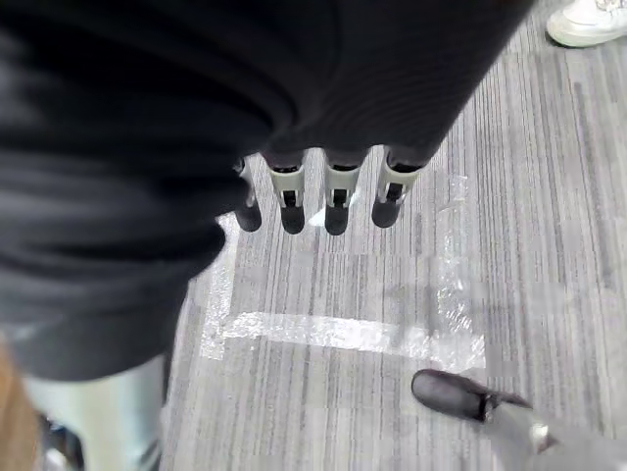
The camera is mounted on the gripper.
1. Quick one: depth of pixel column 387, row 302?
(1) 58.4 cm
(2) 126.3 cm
1
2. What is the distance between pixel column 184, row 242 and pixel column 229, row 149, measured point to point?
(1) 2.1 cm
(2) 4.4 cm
1
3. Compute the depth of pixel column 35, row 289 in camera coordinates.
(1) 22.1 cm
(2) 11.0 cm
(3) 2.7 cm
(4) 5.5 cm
4
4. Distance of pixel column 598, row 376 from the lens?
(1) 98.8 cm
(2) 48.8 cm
2
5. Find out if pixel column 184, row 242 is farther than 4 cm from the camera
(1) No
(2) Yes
2
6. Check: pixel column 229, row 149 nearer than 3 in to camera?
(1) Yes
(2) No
1
